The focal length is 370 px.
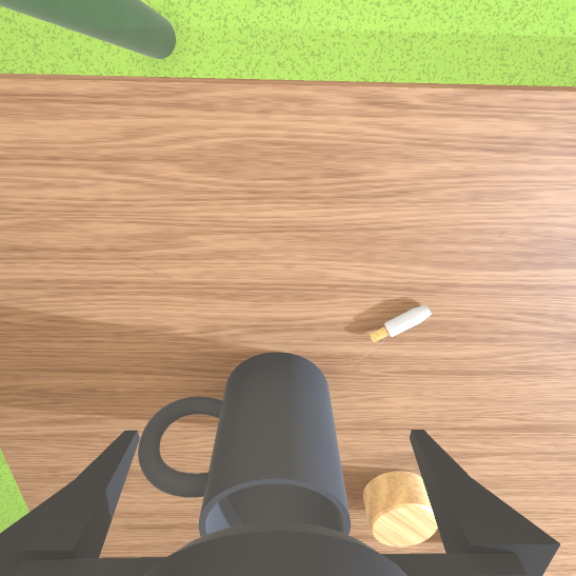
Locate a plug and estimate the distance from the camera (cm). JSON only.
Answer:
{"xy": [401, 322], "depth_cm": 20.9}

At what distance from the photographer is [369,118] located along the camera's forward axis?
169 mm

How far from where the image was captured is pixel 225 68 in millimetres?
915

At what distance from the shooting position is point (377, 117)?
169 millimetres

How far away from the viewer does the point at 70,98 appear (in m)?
0.164

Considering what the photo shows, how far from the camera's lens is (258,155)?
17.6 centimetres

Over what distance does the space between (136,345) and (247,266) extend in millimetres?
85

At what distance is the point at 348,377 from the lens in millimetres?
236

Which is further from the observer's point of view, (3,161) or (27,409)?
(27,409)

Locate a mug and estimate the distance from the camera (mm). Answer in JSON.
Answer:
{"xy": [260, 449], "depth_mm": 164}

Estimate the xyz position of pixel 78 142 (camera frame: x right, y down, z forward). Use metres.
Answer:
(-0.096, -0.067, 0.172)

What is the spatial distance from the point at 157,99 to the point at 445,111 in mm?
129

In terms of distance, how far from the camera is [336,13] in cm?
86.8

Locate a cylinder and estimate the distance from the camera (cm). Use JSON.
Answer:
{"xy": [399, 509], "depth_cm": 25.1}

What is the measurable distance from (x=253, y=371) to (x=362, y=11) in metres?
0.969

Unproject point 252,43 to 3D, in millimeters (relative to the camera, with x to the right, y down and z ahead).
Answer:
(-85, -582, 893)

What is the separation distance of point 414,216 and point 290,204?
0.063m

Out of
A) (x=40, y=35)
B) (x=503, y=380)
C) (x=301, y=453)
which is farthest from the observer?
(x=40, y=35)

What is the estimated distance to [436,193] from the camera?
0.606 feet

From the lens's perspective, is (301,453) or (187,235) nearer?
(301,453)
